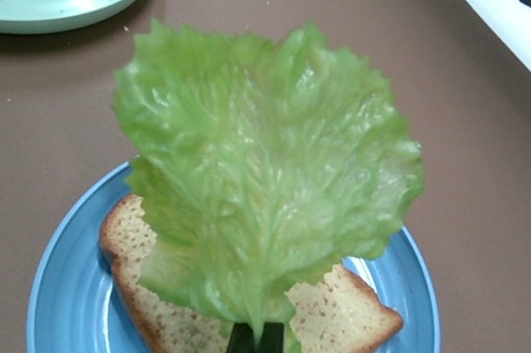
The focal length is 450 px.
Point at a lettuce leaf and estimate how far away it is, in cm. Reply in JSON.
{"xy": [264, 175], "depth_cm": 14.3}
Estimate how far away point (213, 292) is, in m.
0.146
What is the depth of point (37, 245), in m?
0.232
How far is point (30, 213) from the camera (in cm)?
24.0
